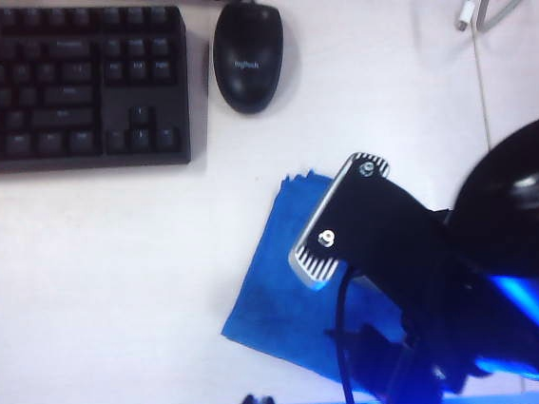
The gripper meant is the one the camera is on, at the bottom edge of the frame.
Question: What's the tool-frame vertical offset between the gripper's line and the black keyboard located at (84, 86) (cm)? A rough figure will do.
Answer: up by 1 cm

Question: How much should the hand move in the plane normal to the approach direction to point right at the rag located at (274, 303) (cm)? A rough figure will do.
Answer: left by 2 cm, then down by 15 cm

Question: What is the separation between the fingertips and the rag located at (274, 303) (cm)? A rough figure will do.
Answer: approximately 27 cm

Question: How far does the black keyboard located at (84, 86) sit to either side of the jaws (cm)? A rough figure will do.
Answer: left by 17 cm

